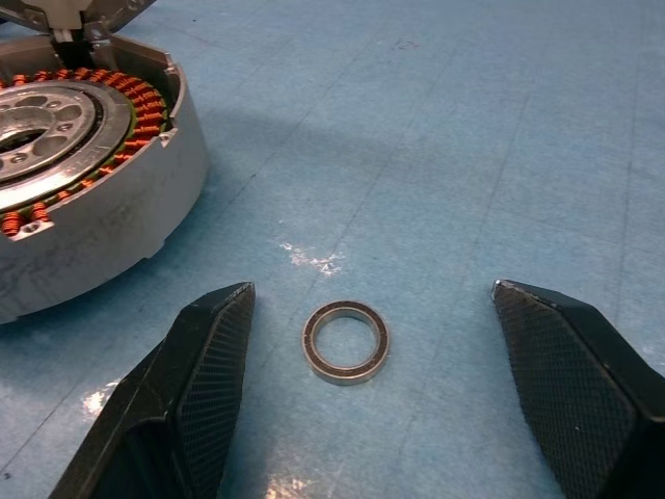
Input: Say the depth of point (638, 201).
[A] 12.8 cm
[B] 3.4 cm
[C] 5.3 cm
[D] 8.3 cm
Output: A
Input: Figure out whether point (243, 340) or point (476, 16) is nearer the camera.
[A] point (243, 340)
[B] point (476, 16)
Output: A
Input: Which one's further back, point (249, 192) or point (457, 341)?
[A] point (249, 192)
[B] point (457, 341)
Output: A
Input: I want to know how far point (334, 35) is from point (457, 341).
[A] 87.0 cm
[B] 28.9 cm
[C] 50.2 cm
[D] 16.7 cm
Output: D
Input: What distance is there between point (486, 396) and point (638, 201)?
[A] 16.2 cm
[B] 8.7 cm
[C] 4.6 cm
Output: B
